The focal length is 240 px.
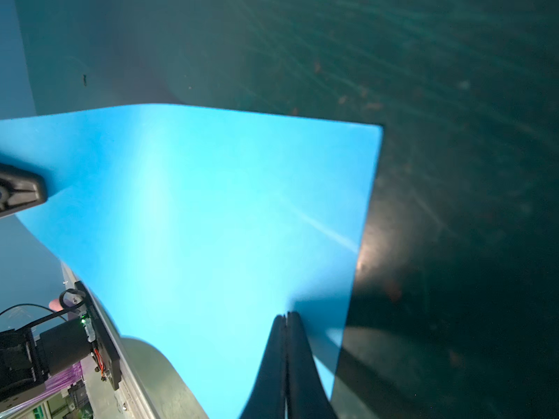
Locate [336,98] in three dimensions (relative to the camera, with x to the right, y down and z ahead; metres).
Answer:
(0.017, -0.030, 0.066)

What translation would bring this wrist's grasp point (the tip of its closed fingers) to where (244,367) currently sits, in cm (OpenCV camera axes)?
(-1.8, 3.1, 2.9)

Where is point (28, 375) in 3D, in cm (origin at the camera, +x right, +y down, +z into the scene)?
(-33.6, 20.7, 33.2)

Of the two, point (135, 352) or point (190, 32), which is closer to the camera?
point (190, 32)

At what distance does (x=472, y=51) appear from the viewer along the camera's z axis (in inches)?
1.80

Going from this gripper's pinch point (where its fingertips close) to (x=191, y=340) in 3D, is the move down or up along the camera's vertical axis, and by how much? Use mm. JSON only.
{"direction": "down", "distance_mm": 31}

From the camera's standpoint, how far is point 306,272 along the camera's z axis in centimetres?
8.7

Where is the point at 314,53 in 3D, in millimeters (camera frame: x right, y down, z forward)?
(10, -43, 67)

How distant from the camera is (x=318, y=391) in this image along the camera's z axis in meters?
0.063

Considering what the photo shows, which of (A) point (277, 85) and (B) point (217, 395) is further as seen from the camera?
(B) point (217, 395)

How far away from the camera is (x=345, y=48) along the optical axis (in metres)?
0.061

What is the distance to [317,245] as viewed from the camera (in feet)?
0.268

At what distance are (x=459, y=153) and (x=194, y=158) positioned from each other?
0.097m

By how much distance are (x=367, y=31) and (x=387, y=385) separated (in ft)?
0.317

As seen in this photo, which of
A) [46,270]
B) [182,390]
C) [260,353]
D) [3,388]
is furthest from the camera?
[46,270]

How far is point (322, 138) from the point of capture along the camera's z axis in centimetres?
7.1

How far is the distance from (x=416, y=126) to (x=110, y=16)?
0.635 ft

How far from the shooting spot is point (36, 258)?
57.0 cm

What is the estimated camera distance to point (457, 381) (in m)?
0.063

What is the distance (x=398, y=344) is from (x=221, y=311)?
84 mm

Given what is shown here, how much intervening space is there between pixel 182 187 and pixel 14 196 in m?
0.098

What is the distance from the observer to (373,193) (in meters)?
0.066

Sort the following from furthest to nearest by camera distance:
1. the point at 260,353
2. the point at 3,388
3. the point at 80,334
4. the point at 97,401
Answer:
the point at 97,401
the point at 80,334
the point at 3,388
the point at 260,353

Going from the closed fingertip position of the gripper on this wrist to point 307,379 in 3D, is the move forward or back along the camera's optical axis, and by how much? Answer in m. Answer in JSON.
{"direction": "back", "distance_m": 0.032}

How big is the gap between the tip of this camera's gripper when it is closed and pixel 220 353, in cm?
5.9

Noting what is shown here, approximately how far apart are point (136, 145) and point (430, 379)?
0.150 m

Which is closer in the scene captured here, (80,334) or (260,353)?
(260,353)
